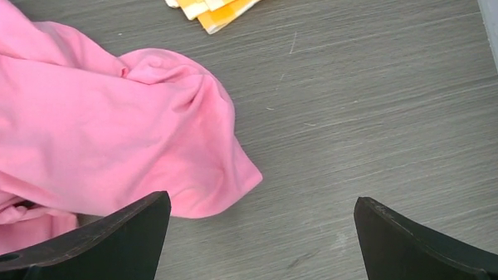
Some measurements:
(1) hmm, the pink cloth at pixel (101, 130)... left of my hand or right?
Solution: Left
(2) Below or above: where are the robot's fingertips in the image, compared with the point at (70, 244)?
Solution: Above
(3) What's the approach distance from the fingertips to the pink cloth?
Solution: ~13.3 cm
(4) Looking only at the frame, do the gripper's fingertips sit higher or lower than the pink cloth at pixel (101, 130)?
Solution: Lower
